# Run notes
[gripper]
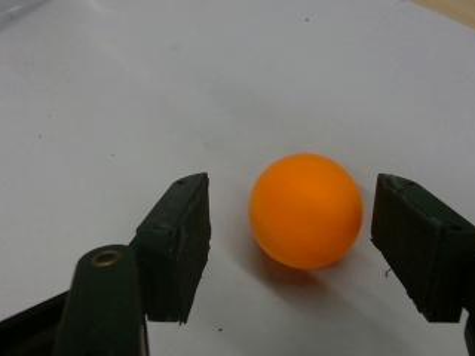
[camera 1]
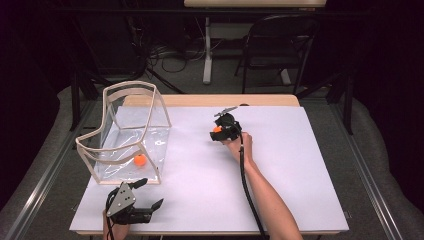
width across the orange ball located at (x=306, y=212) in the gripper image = 37 mm.
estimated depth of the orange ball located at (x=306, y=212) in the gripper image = 98 mm.
